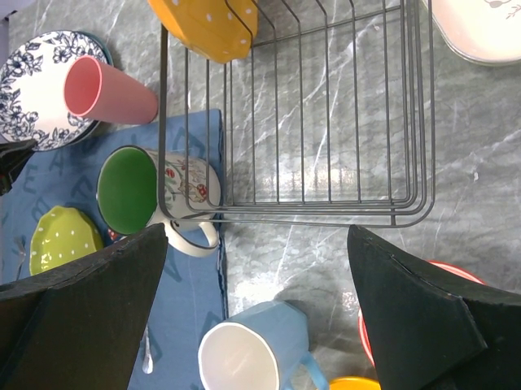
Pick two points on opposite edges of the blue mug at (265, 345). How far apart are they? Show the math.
Real size: about 10.8 cm
Opposite edges: (200, 345), (308, 345)
Apparent size = 308 - 200 = 108 px
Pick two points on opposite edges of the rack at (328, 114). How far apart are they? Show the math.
Real size: about 28.0 cm
Opposite edges: (159, 113), (434, 113)
Apparent size = 434 - 159 = 275 px
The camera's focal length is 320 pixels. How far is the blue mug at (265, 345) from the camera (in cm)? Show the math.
Distance = focal length * real size / apparent size = 320 * 10.8 / 108 = 32.0 cm
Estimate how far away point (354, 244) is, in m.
0.136
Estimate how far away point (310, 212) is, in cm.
36.1
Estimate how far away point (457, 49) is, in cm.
28.4
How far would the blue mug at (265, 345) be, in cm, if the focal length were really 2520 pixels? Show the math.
Distance = focal length * real size / apparent size = 2520 * 10.8 / 108 = 252.0 cm
